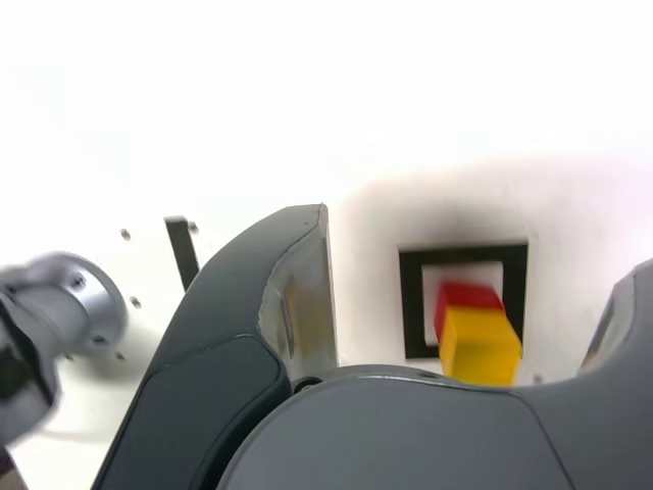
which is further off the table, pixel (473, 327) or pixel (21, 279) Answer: pixel (473, 327)
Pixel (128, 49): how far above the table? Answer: 0.0cm
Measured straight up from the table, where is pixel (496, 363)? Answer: 7.9cm
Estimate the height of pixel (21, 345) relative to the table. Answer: 8.8cm
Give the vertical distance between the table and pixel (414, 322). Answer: 0.0cm
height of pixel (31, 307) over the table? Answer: 5.6cm
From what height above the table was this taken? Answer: 29.9cm
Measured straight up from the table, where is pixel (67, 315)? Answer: 3.8cm
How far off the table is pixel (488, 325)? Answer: 5.8cm
